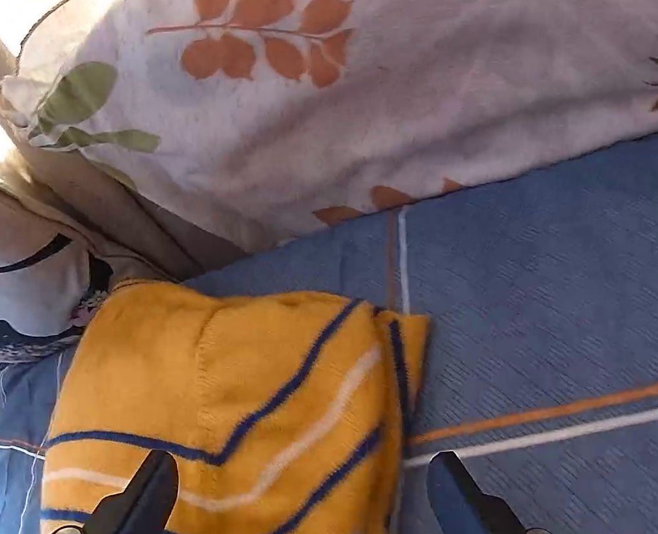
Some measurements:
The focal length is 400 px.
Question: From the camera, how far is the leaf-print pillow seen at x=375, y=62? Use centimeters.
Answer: 16.4

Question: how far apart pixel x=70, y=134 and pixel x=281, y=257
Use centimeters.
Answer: 16.8

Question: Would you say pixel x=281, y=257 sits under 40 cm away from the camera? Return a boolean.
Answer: True

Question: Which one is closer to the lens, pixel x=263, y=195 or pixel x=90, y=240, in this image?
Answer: pixel x=263, y=195

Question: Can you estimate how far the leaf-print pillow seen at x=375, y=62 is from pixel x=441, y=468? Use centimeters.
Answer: 16.2

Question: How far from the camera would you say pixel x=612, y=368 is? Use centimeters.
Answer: 12.1

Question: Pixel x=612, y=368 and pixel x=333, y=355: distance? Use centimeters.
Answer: 11.3

